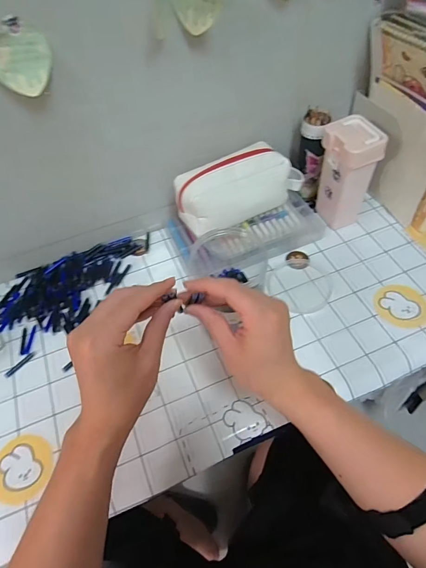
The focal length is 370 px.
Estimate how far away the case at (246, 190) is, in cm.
60.1
